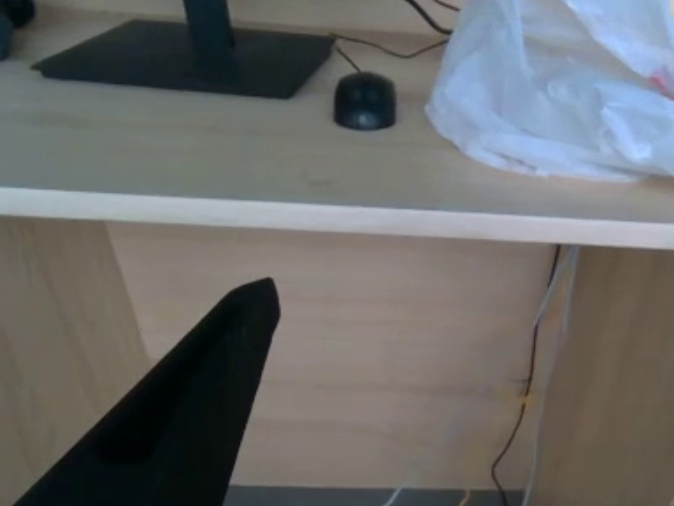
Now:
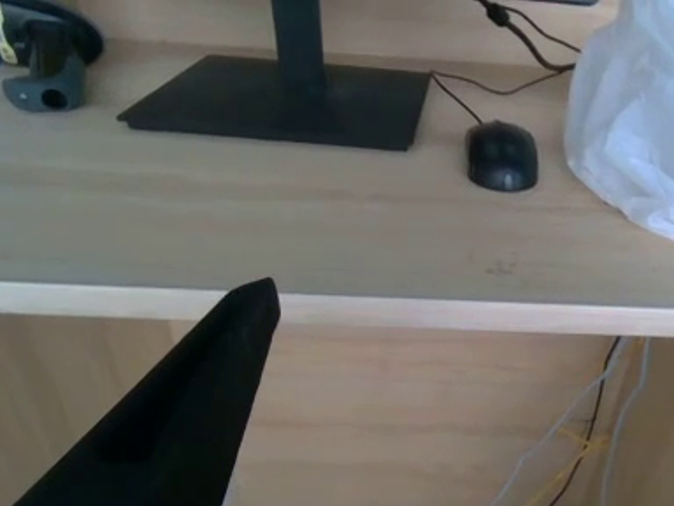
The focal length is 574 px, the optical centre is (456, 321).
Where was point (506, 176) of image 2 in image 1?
[361, 116]
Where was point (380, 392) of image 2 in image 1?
[325, 350]
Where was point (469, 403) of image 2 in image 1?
[410, 361]
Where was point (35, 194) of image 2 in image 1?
out of view
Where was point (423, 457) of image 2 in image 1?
[371, 415]
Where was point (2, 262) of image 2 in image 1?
out of view
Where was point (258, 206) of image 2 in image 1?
[136, 136]
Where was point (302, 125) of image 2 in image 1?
[199, 77]
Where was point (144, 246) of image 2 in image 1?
[23, 161]
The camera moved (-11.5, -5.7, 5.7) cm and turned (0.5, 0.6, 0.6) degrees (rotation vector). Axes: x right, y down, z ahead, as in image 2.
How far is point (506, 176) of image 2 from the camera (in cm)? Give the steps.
Match in image 1: (361, 116)
Lens distortion: small
Without the rotation = (361, 116) rotated by (-0.5, -0.6, -0.6) degrees = (353, 122)
Parallax in x = 353 - 506 = -153 px
Pixels from centre = 353 - 456 = -103 px
Depth = (focal length × move right - pixels from centre × move ahead) / parallax = (574 × (-11.5) - (-103) × 5.7) / (-153) = (-6601 - (-587.1)) / (-153) = -6013.9 / (-153) = 39.3 cm
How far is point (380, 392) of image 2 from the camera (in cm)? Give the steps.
Match in image 1: (325, 350)
Lens distortion: small
Without the rotation = (325, 350) rotated by (-0.5, -0.6, -0.6) degrees = (319, 357)
Parallax in x = 319 - 380 = -61 px
Pixels from centre = 319 - 456 = -137 px
Depth = (focal length × move right - pixels from centre × move ahead) / parallax = (574 × (-11.5) - (-137) × 5.7) / (-61) = (-6601 - (-780.9)) / (-61) = -5820.1 / (-61) = 95.4 cm
